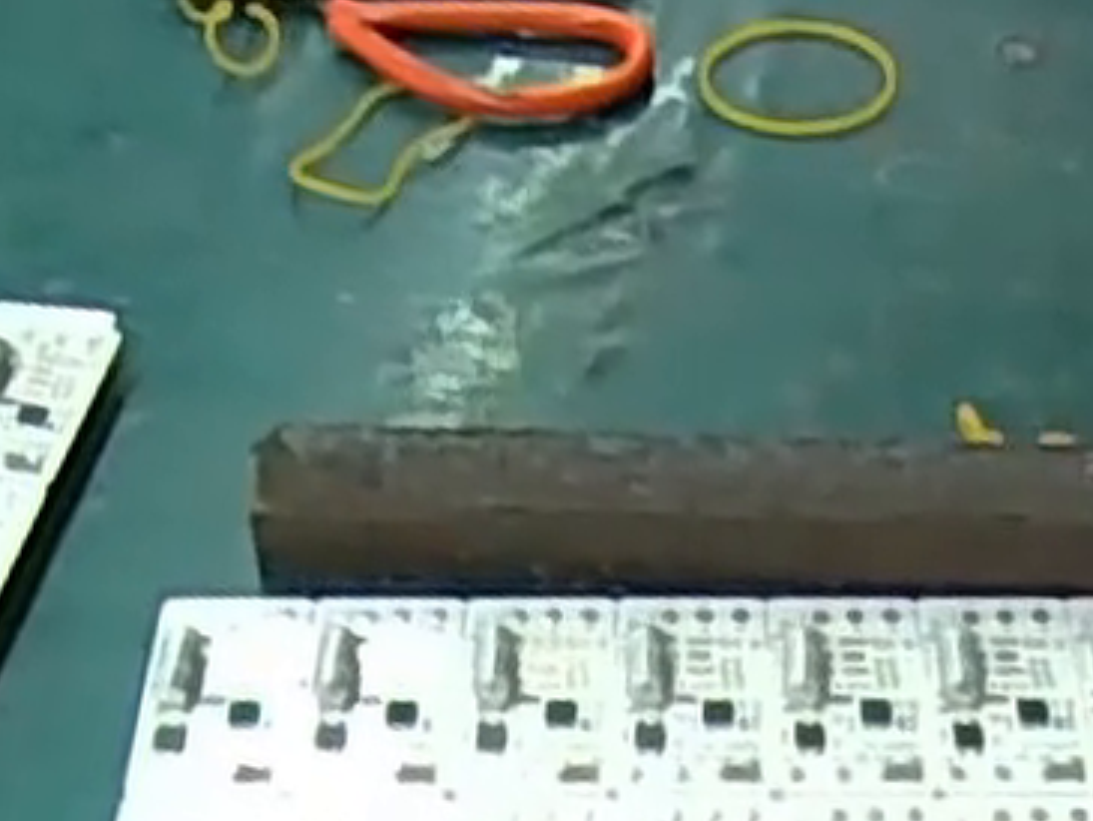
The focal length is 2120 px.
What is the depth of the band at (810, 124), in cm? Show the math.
Edge pixels: (694, 77), (900, 77)
Real size: about 4.6 cm
Size in pixels = 900 - 694 = 206 px
Distance from the camera = focal length * real size / size in pixels = 2120 * 4.6 / 206 = 47.3 cm
